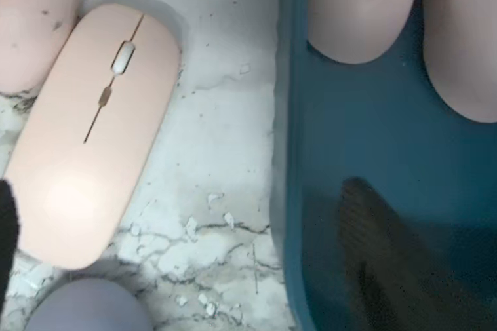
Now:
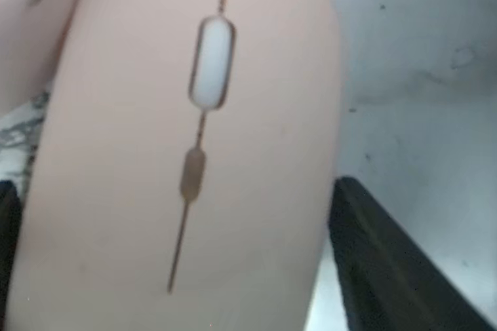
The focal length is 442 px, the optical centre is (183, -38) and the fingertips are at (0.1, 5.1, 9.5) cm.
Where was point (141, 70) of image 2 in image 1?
[91, 58]
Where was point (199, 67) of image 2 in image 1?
[117, 59]
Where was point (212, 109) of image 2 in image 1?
[118, 74]
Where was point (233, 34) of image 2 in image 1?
[133, 48]
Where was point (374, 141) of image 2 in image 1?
[204, 107]
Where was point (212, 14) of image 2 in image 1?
[127, 40]
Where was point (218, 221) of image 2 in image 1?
[112, 117]
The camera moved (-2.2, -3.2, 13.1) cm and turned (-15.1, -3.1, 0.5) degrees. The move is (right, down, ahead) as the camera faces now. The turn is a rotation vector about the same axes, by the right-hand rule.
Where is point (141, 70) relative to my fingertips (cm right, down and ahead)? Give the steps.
Same point in image 1: (91, 58)
Lens distortion: small
Without the rotation = (91, 58) rotated by (15.1, 3.1, -0.5) degrees = (118, -60)
Shift in y = -60 − 70 = -130 px
Pixels from centre = -60 − (-38) = -22 px
Depth = (focal length × move down − pixels from centre × move ahead) ÷ shift = (442 × (-3.2) − (-22) × 13.1) ÷ (-130) = (-1414.4 − (-288.2)) ÷ (-130) = -1126.2 ÷ (-130) = 8.7 cm
Right of the camera = (x − centre x) × depth ÷ focal length = (141 − 183) × 8.7 ÷ 442 = -0.8 cm
Down from the camera = (y − centre y) × depth ÷ focal length = (70 − (-38)) × 8.7 ÷ 442 = 2.1 cm
From the fingertips = (right, down, depth) − fingertips = (-0.8, 2.1, 8.7) − (0.1, 5.1, 9.5) = (-0.9, -3.0, -0.8) cm
Between the fingers? no
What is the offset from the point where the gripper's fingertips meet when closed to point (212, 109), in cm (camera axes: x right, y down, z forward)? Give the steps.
Same point in image 1: (118, 74)
Lens distortion: small
Without the rotation = (118, 74) rotated by (15.1, 3.1, -0.5) degrees = (144, -45)
Shift in y = -45 − 109 = -154 px
Pixels from centre = -45 − (-38) = -7 px
Depth = (focal length × move down − pixels from centre × move ahead) ÷ shift = (442 × (-3.2) − (-7) × 13.1) ÷ (-154) = (-1414.4 − (-91.7)) ÷ (-154) = -1322.7 ÷ (-154) = 8.6 cm
Right of the camera ≈ 0.6 cm
Down from the camera ≈ 2.7 cm
From the fingertips = (right, down, depth) − fingertips = (0.6, 2.7, 8.6) − (0.1, 5.1, 9.5) = (0.5, -2.4, -0.9) cm
Between the fingers? no
